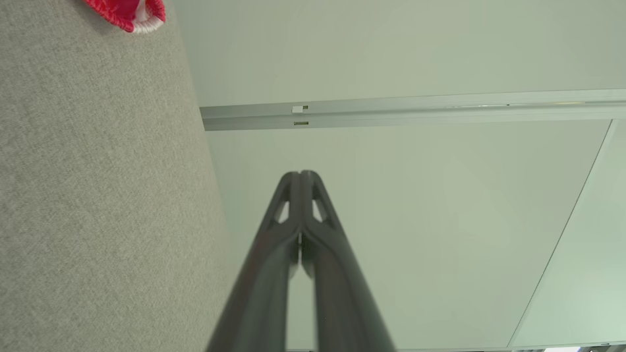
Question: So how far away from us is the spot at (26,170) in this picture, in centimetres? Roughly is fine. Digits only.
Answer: 15

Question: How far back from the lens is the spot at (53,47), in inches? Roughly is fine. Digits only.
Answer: 7

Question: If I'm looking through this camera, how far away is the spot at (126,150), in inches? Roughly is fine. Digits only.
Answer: 9

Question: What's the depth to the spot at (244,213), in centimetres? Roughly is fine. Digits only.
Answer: 92

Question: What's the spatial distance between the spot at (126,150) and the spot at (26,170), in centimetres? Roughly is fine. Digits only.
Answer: 9

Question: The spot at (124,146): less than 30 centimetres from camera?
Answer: Yes

